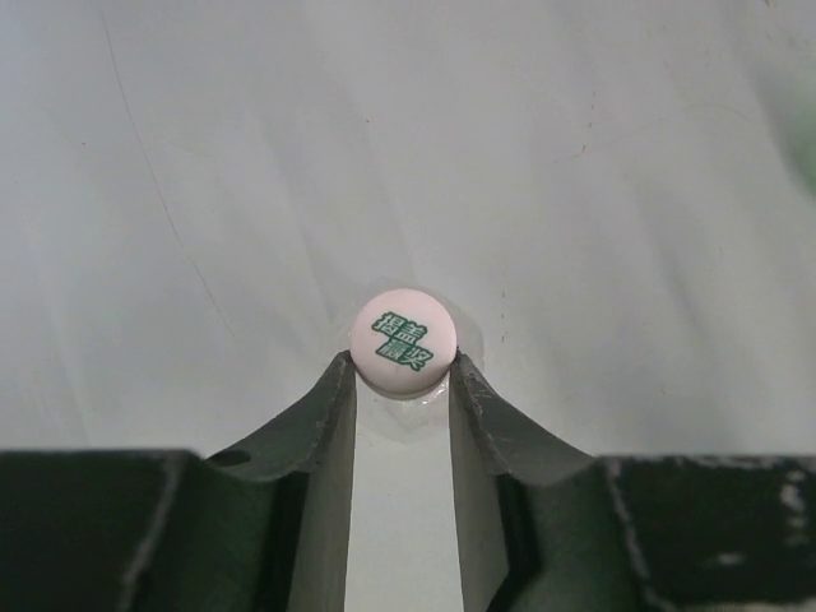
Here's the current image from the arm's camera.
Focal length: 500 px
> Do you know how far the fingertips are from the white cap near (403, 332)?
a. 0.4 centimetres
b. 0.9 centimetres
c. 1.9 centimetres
c. 1.9 centimetres
